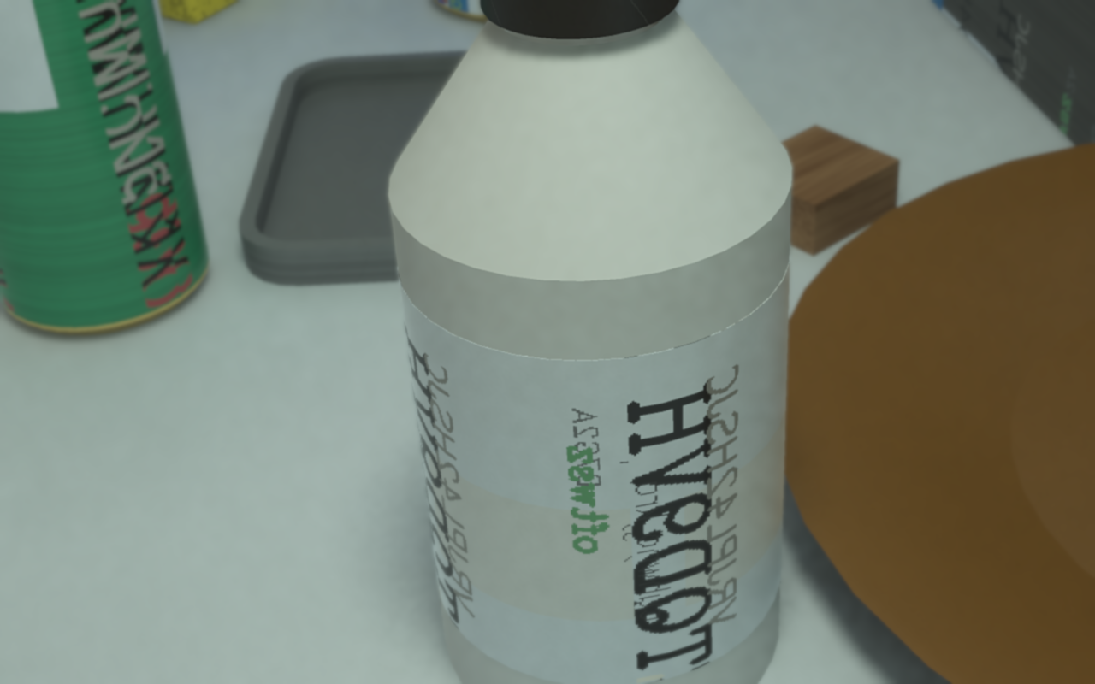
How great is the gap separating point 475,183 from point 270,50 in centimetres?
32.0

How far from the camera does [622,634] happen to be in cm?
27.7

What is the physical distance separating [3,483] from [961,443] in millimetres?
206

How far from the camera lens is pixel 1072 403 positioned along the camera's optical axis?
359mm

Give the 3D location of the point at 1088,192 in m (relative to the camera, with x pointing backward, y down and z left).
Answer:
(-0.412, -0.037, -0.134)

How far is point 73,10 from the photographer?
14.27 inches

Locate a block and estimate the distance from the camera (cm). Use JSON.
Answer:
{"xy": [837, 187], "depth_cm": 41.9}

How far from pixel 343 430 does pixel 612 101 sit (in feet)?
0.511

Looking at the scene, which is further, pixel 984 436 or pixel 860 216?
pixel 860 216

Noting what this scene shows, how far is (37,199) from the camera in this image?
0.384 m

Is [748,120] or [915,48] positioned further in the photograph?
[915,48]

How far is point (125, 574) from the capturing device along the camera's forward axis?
33.7cm

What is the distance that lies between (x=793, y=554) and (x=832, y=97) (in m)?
0.202

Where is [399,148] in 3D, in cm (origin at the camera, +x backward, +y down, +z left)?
(-47.6, -5.5, 4.2)

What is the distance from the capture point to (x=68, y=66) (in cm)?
36.8

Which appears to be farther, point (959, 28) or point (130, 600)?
point (959, 28)

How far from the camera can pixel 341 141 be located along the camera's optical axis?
482 millimetres

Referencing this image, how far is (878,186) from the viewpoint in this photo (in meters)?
0.428
